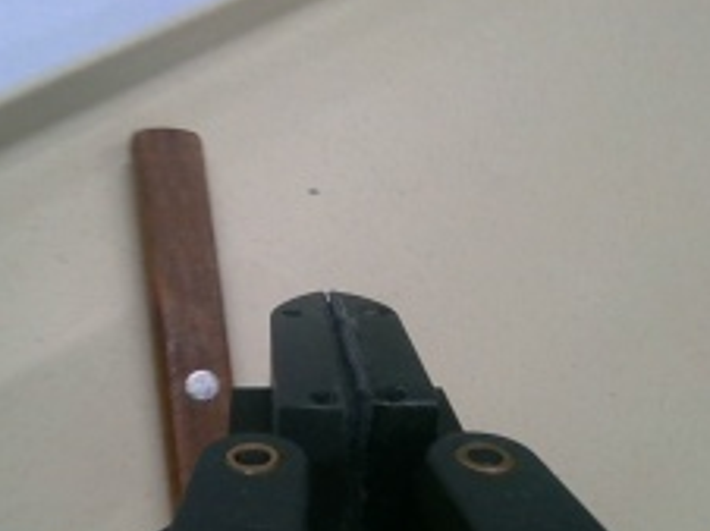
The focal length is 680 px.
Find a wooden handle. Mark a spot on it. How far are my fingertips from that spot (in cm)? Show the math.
Where the fingertips would meet: pixel (318, 354), depth ≈ 11.2 cm
Wooden handle: pixel (171, 196), depth ≈ 14.8 cm
Forward = object depth − fingertip depth = 14.8 − 11.2 = 3.6 cm
Right of the fingertips ≈ -2.9 cm
Down from the fingertips ≈ -3.4 cm
Total distance = √(forward² + right² + down²) = √(3.6² + (-2.9)² + (-3.4)²) = 5.7 cm
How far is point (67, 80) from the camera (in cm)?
15.4
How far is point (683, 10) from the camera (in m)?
0.237
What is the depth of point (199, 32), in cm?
17.3
